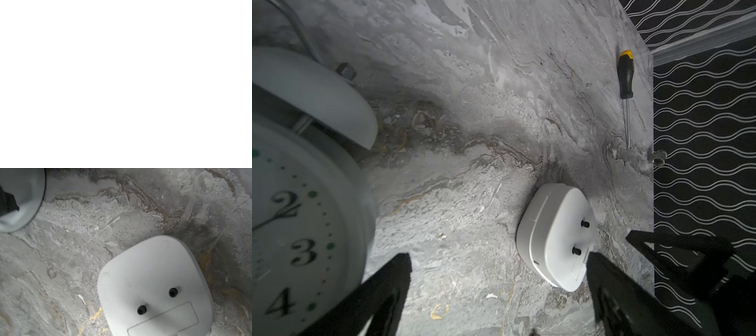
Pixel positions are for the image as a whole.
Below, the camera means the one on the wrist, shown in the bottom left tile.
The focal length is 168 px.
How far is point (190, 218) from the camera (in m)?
0.17
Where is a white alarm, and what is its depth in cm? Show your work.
Pixel: (152, 297)
Edge pixels: (105, 317), (204, 278)
Apparent size = √((204 − 105)² + (317 − 278)²) = 106 px
True size ≈ 8.9 cm
Depth = focal length × true size ÷ apparent size = 168 × 8.9 ÷ 106 = 14.1 cm
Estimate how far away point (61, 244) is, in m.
0.20
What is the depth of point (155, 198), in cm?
18.0
